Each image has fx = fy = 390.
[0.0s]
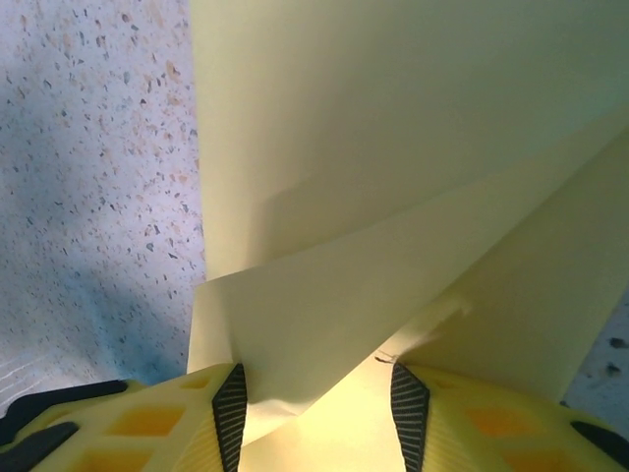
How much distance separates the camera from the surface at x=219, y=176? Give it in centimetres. 9.9
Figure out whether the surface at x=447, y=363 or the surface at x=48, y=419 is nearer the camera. surface at x=447, y=363
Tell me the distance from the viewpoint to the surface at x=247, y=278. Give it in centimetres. 9.9
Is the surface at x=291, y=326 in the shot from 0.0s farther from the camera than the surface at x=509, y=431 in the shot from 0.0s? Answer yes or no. yes
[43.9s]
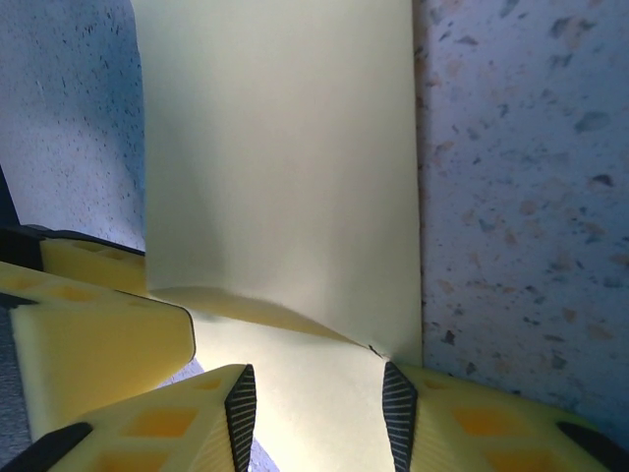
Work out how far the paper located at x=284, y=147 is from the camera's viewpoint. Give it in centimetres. 9.4
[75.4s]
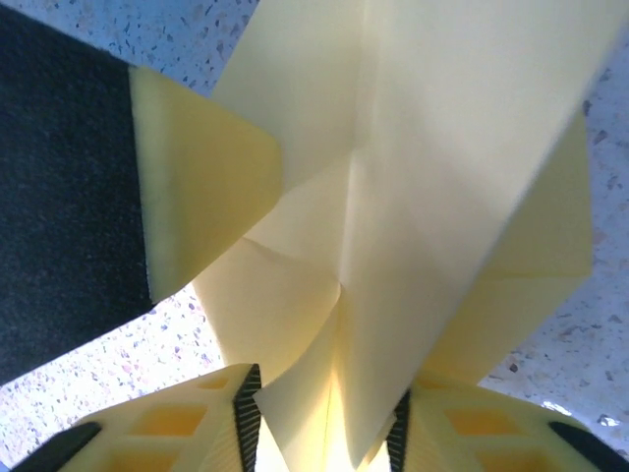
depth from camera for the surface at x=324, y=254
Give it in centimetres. 11.3
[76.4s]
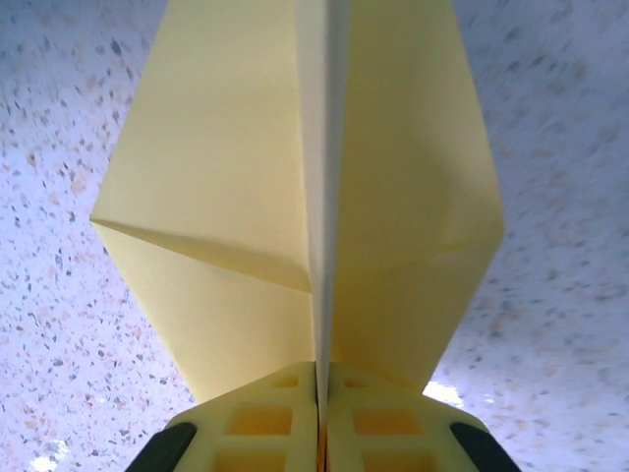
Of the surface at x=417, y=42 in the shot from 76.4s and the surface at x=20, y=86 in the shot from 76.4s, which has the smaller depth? surface at x=417, y=42 in the shot from 76.4s
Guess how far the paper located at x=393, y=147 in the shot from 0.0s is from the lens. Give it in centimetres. 7.0
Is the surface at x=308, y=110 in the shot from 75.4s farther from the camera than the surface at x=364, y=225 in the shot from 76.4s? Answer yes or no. yes
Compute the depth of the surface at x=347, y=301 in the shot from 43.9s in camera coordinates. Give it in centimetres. 9.5
